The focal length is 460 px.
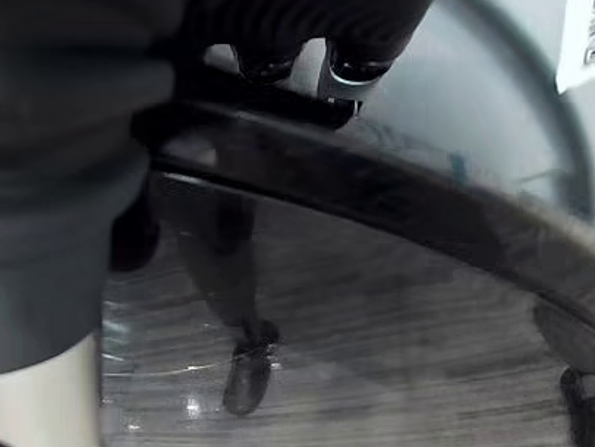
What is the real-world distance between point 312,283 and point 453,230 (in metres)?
0.045

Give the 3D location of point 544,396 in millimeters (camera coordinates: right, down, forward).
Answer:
(101, 72, 204)

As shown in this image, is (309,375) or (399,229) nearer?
(399,229)

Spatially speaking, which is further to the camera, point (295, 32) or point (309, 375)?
point (309, 375)

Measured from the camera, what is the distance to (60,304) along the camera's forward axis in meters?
0.058

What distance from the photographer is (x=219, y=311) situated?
0.166 meters

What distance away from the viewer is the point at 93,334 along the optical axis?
0.218 feet

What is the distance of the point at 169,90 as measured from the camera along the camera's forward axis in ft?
0.238

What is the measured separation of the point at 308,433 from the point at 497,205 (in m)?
0.149

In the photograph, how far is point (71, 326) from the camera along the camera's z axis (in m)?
0.061

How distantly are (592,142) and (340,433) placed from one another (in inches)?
6.33

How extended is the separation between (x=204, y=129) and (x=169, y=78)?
0.039m

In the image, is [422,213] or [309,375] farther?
[309,375]

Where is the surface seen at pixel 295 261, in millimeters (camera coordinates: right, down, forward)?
(-1, 12, 152)

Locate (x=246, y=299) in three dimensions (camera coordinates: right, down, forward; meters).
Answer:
(-0.018, 0.027, 0.163)

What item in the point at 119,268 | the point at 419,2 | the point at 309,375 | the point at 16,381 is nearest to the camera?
the point at 16,381

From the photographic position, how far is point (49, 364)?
0.059 metres

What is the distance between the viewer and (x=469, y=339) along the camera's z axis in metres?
0.178

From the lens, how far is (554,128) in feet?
0.604

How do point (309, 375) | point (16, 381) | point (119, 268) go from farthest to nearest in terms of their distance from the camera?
point (309, 375) > point (119, 268) > point (16, 381)

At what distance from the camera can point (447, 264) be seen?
0.156 m

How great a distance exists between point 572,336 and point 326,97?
112 millimetres

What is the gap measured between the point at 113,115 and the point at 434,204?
0.101 meters
